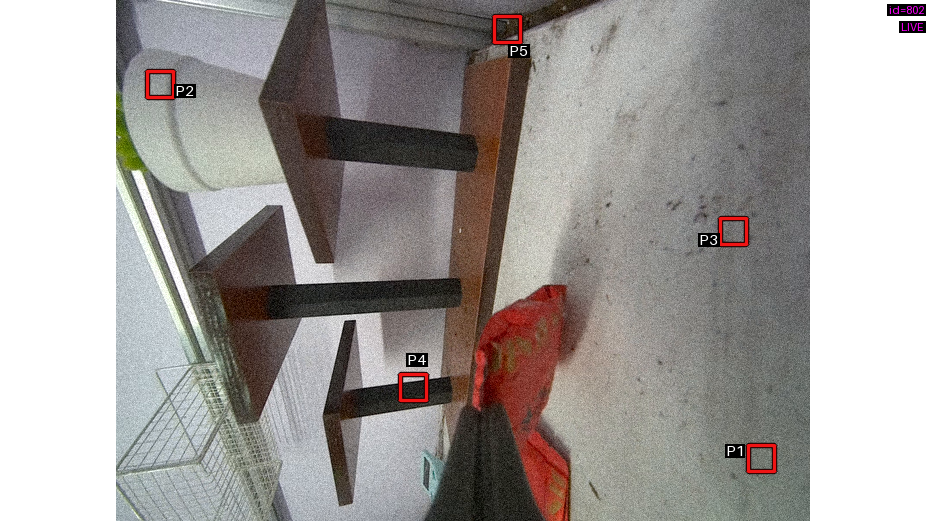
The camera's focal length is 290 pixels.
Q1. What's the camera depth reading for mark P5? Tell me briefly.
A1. The camera sees mark P5 at a depth of 31.8cm.

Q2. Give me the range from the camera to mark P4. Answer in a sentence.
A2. The distance between the camera and mark P4 comes out to 42.1cm.

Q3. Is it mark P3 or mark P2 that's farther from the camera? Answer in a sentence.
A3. Between mark P3 and mark P2, the one lying at greater depth is mark P2.

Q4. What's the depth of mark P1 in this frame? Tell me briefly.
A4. From the lens, mark P1 is about 7.5cm away.

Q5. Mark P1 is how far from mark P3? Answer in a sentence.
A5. Taking depth into account, mark P3 and mark P1 are 5.8cm apart.

